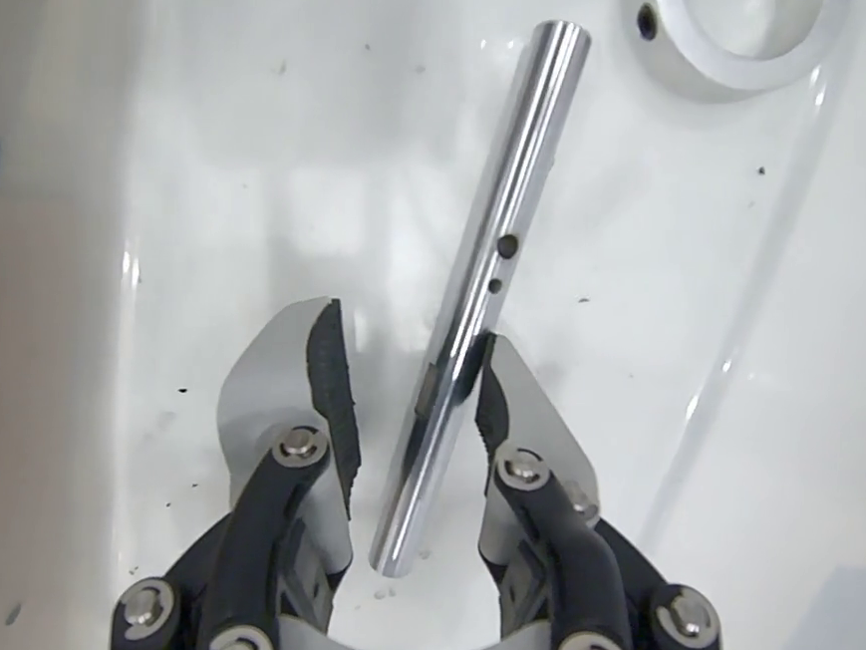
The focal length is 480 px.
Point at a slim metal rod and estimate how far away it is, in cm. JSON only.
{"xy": [542, 91], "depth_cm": 11.1}
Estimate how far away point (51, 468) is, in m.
0.13
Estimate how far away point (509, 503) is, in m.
0.08
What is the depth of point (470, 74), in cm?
11.5
